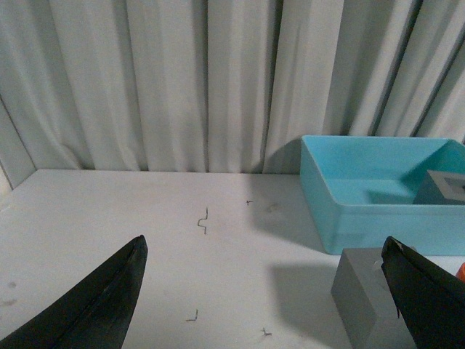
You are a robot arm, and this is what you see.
**What's the along-axis gap between the gripper tips and the gray cube seen at (370, 330) (inches)? Tell me briefly.**
About 3.7 inches.

**Tell me the sideways offset of the gray cube seen at (370, 330) relative to the end effector. Answer in inches. Tell me briefly.**
5.1 inches to the right, more or less.

